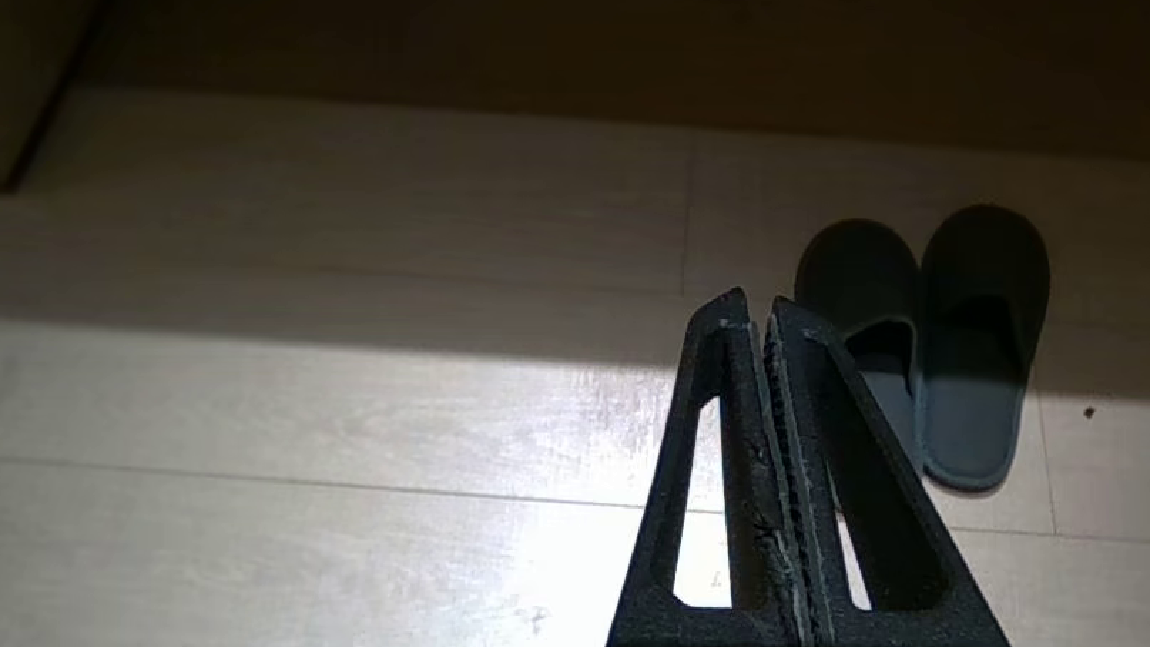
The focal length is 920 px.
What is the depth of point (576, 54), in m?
0.931
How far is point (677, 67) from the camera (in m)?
0.930
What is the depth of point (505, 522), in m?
0.710
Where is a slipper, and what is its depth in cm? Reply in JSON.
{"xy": [985, 252], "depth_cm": 78.3}
